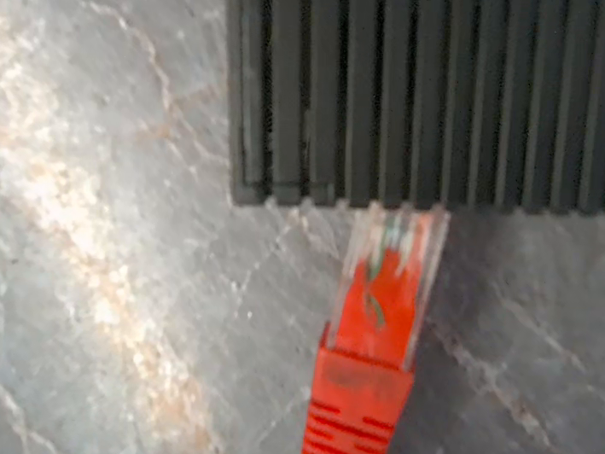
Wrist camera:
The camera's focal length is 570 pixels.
camera-to-point (60, 235) distance - 10.2 cm
distance camera to point (380, 293) - 7.5 cm
range point (60, 235) to point (86, 250) - 0.5 cm
point (380, 293) ↔ point (535, 313) distance - 3.3 cm
greater camera distance (point (86, 250), point (368, 280)) - point (86, 250)
